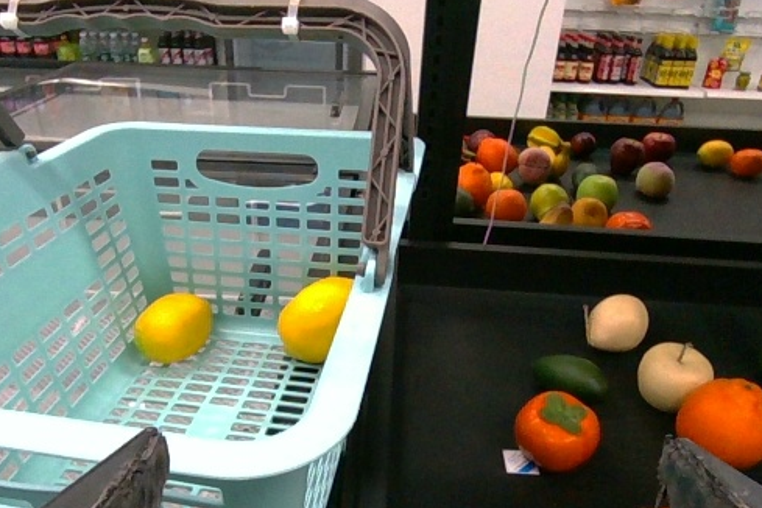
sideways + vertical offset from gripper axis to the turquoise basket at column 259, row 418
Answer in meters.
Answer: Left 0.086 meters and down 0.242 meters.
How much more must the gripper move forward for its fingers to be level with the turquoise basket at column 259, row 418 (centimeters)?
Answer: 31.1 centimeters.
